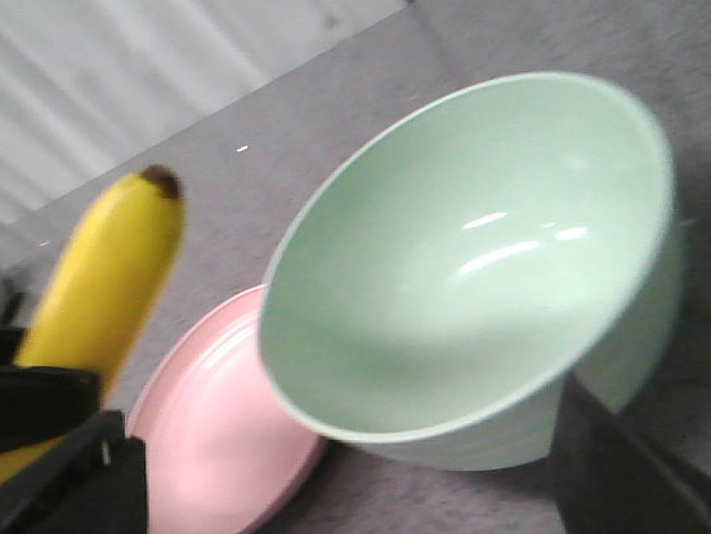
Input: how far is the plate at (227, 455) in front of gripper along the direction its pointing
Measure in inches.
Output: 9.9 in
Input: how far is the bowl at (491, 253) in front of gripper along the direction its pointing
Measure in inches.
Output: 9.6 in
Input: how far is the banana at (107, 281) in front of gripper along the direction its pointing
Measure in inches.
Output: 4.7 in
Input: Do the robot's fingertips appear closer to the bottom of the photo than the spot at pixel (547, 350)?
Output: yes
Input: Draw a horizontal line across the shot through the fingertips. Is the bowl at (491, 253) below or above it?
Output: above
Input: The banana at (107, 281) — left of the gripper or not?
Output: yes
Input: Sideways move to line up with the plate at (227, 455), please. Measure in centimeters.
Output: left: 7.3 cm
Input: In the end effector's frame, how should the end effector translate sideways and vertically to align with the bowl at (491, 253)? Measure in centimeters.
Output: right: 8.6 cm, then down: 4.3 cm
